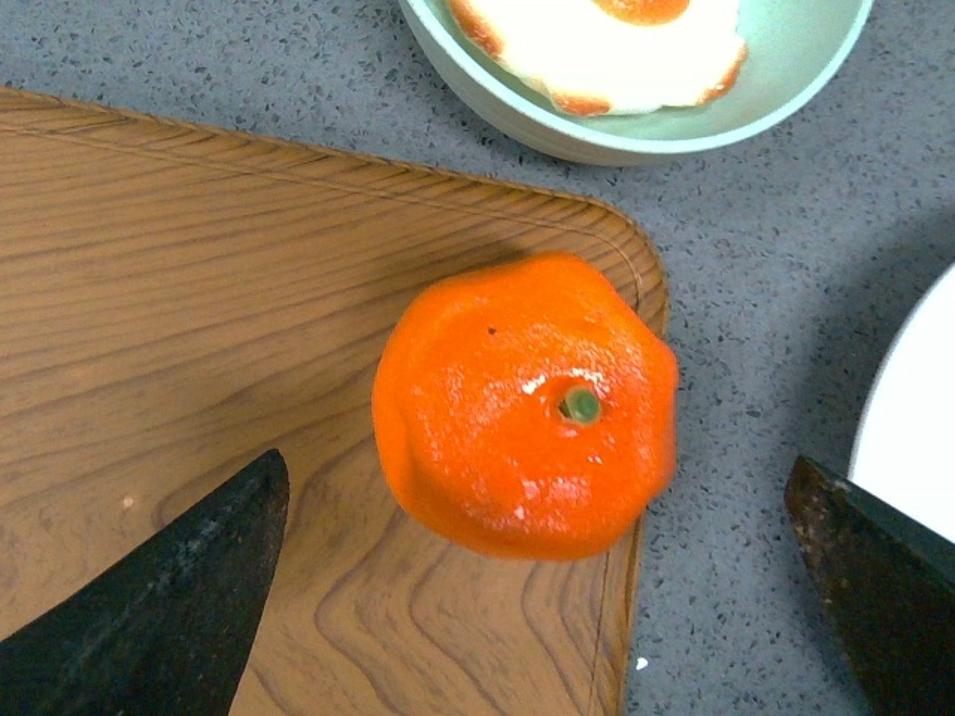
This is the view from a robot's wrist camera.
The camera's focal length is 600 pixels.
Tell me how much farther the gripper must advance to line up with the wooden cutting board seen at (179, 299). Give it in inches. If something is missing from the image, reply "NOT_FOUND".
about 2.9 inches
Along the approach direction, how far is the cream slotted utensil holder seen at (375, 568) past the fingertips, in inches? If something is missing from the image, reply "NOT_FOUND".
NOT_FOUND
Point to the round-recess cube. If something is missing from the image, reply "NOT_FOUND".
NOT_FOUND
